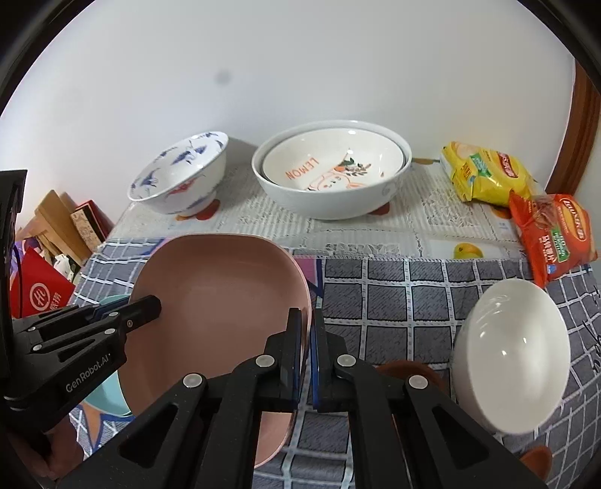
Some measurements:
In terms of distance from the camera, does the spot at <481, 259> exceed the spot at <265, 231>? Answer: Nope.
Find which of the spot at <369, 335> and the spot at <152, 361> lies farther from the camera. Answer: The spot at <369, 335>.
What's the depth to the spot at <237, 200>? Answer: 330 millimetres.
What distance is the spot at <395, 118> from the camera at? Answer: 302 millimetres.
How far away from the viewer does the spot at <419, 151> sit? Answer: 333 millimetres.
